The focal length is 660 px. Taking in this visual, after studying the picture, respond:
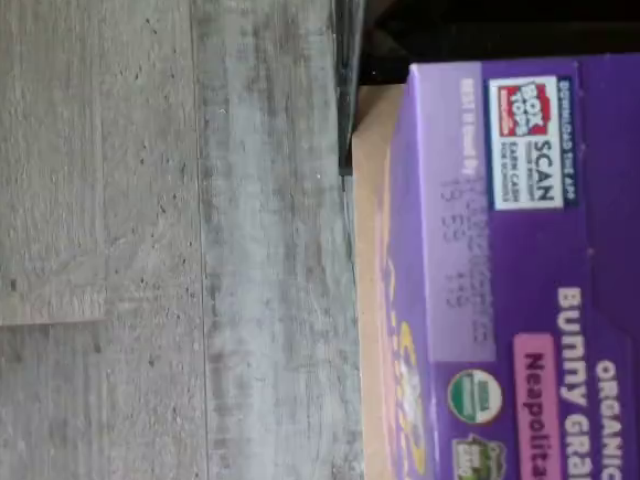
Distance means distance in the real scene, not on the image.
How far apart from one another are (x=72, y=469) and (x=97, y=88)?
224mm

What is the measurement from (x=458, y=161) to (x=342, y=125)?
0.24 metres

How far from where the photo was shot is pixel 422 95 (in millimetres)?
127

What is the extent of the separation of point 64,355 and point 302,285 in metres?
0.14

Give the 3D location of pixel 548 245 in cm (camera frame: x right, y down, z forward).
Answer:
(4.2, 0.1, 12.2)

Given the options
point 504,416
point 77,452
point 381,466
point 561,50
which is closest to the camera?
point 504,416

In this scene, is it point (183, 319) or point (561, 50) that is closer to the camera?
point (561, 50)

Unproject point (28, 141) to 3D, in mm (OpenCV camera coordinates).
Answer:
(-174, -58, 404)

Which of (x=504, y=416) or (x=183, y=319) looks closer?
(x=504, y=416)

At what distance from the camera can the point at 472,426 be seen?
0.12 m

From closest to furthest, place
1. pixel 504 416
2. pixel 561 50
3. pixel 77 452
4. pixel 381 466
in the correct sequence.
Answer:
pixel 504 416 < pixel 561 50 < pixel 381 466 < pixel 77 452

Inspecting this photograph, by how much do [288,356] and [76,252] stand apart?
5.49 inches

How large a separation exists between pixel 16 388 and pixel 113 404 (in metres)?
0.06

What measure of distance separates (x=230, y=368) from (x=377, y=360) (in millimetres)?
111

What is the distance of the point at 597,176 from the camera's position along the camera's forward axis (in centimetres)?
12.3

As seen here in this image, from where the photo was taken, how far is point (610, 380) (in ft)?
0.39

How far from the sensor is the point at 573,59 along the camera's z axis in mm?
126

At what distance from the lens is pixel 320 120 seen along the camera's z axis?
405 millimetres

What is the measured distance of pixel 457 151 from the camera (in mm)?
125

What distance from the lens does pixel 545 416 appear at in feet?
0.39

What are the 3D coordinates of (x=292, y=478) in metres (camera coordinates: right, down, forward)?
(-0.016, 0.138, 0.387)

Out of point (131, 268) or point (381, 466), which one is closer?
point (381, 466)

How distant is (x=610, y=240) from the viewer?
122mm
